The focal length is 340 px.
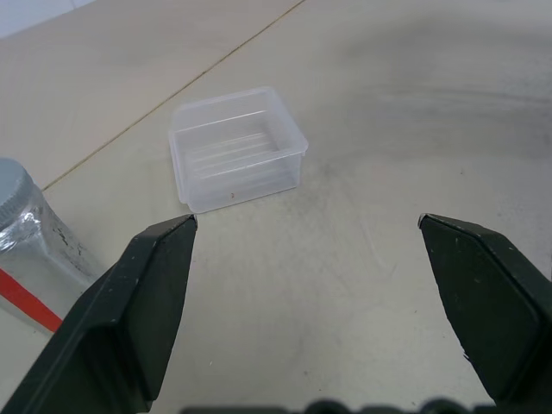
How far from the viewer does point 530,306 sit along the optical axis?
2.38 inches

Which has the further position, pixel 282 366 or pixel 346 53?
pixel 346 53

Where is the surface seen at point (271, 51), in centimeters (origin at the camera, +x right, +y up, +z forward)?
(-0.6, 19.8, 42.6)

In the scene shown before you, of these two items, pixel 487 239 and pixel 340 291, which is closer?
pixel 487 239

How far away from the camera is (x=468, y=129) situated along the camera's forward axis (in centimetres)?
30.0

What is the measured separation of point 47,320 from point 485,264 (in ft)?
0.669

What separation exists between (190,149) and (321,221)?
0.457 ft

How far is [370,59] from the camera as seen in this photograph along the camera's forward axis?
39.4 cm

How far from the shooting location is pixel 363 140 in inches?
11.86

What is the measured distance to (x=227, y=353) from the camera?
0.608 ft

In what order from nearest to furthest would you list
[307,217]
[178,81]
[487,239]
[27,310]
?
[487,239], [27,310], [307,217], [178,81]

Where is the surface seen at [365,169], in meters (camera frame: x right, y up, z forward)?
(0.072, 0.031, 0.276)

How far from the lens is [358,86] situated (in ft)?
1.176

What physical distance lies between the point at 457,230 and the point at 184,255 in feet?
0.231

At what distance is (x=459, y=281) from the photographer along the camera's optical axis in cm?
8.3

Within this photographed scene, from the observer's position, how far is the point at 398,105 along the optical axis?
33.1cm

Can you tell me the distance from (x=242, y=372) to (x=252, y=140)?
19.6 cm

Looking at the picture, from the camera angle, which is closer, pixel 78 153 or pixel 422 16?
pixel 78 153

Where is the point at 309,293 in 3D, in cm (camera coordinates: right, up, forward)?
(2.0, -5.2, 20.7)

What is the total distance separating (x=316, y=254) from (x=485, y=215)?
0.405 ft

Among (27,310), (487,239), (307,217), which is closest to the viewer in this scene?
(487,239)

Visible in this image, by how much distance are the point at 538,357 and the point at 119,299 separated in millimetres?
76

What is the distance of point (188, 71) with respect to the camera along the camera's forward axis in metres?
0.401
